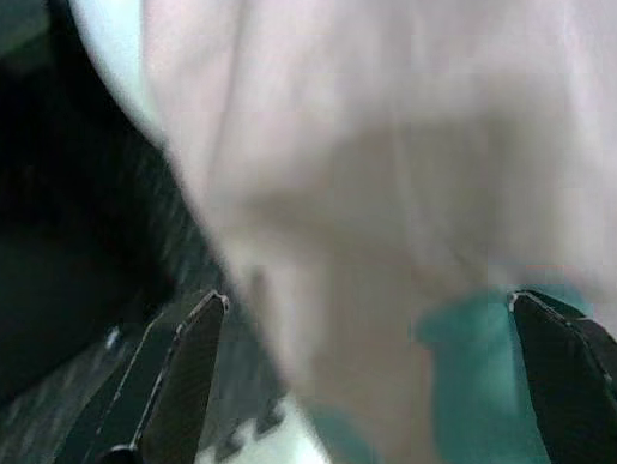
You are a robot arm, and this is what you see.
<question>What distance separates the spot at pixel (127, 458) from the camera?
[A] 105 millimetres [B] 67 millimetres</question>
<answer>B</answer>
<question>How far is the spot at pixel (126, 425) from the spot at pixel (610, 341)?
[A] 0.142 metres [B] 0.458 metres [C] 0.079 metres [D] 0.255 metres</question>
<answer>C</answer>
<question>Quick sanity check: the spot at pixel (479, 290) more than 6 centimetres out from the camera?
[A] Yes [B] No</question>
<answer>A</answer>
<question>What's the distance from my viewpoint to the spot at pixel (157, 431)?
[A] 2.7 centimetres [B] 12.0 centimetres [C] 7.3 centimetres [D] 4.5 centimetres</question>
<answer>C</answer>
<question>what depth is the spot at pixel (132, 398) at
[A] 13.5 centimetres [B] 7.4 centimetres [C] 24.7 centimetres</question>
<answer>B</answer>
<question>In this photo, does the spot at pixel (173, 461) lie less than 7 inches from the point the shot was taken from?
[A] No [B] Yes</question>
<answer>B</answer>
